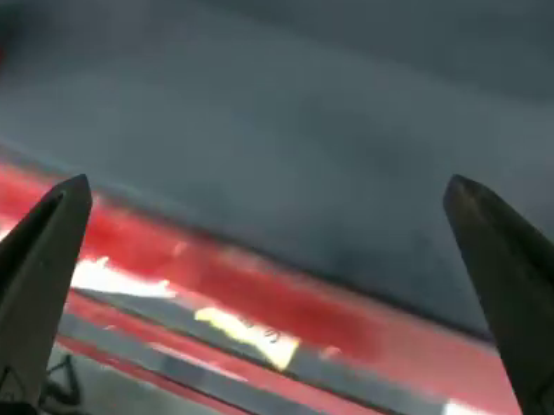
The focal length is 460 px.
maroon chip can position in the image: No maroon chip can visible
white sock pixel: Can't see any white sock
